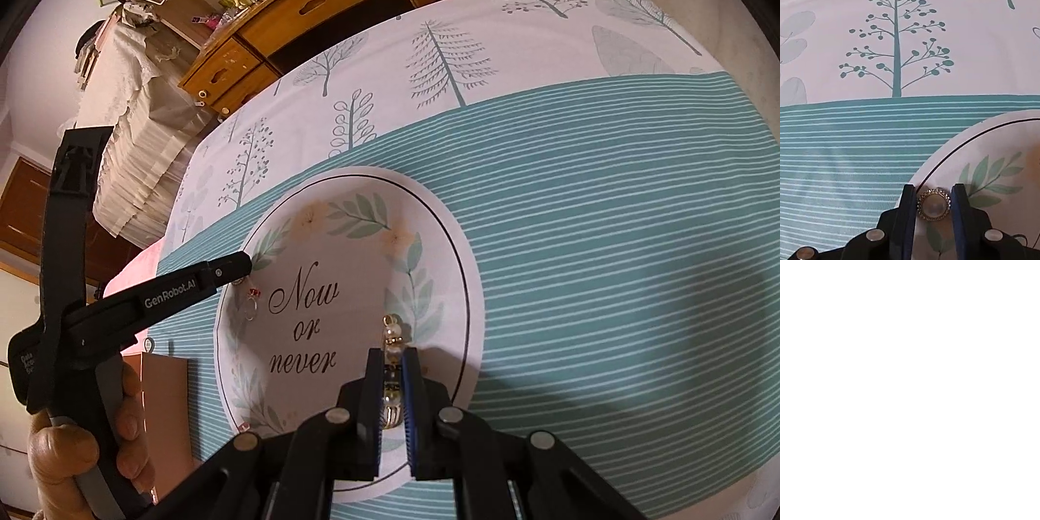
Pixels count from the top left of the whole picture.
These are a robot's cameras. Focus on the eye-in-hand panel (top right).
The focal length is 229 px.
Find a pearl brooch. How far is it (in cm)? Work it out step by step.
Pixel: (934, 205)
Opposite edges: (931, 188), (934, 221)
Size in the image = √((934 - 931)² + (221 - 188)²) = 33 px
Actual size ≈ 1.9 cm
Depth = focal length × actual size / size in the image = 229 × 1.9 / 33 = 13.2 cm
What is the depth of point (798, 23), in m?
0.178
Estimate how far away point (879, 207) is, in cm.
12.8
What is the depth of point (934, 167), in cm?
13.3
